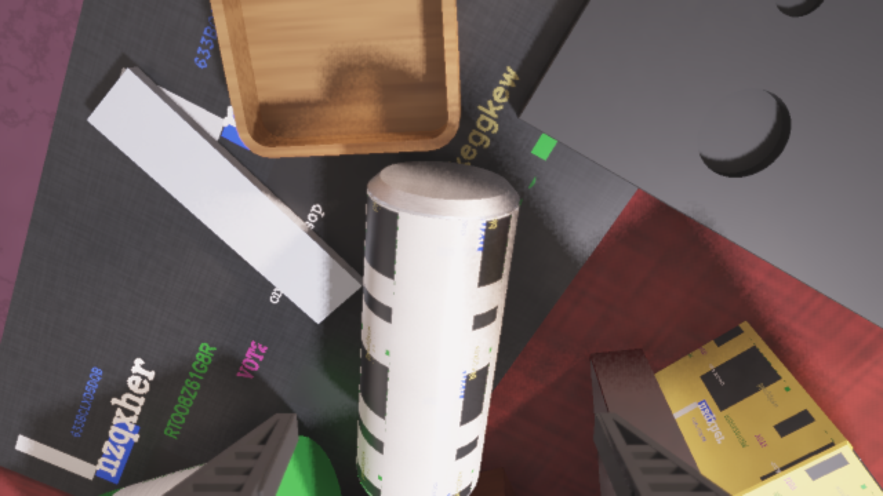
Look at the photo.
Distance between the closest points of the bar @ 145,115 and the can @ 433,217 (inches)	0.4
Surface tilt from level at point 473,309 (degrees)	33
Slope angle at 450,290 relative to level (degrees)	13
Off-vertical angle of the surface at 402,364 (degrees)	72
